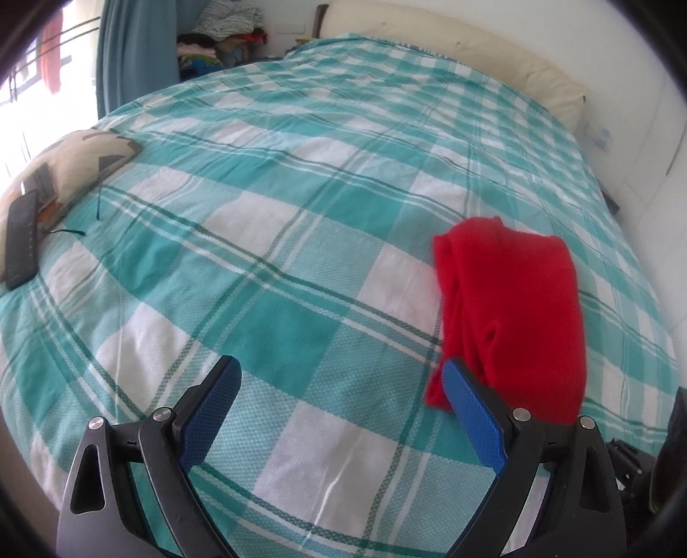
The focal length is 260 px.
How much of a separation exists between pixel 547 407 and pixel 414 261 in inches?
7.26

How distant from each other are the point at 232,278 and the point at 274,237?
0.058 metres

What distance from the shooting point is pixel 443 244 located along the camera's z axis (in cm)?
25.1

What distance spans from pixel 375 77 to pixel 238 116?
0.738 metres

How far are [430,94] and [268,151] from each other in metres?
0.867

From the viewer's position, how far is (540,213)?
1.129 feet

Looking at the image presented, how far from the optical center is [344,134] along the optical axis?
0.388 metres

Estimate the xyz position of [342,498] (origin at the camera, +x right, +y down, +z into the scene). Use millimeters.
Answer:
(2, 129, 123)

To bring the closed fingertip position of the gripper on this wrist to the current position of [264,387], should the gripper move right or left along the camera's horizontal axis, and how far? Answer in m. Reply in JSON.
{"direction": "left", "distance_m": 0.050}

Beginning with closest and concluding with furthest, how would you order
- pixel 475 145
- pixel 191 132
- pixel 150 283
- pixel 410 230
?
pixel 150 283 → pixel 410 230 → pixel 191 132 → pixel 475 145

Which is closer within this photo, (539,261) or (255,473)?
(255,473)

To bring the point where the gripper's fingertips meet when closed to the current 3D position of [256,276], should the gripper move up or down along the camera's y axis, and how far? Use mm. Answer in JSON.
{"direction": "up", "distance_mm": 42}

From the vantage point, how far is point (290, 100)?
0.502 m

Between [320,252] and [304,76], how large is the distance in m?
0.919

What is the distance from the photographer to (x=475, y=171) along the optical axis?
396 millimetres

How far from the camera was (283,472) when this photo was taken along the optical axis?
0.422 ft

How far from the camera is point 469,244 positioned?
236 millimetres

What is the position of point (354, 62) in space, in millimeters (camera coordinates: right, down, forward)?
(69, -1041, 914)

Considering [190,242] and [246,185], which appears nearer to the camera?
[190,242]

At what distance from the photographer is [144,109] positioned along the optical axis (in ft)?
1.491

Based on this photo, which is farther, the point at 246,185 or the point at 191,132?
the point at 191,132

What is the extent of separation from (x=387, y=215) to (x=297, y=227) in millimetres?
96

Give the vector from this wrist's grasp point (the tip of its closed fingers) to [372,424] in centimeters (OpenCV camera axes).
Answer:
(2.1, 5.7, 2.7)

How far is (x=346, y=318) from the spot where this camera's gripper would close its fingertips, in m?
0.075

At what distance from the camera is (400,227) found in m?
0.267

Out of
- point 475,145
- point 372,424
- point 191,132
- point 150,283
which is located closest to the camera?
point 372,424

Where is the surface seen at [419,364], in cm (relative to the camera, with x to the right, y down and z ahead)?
(6.0, 6.0, 19.1)
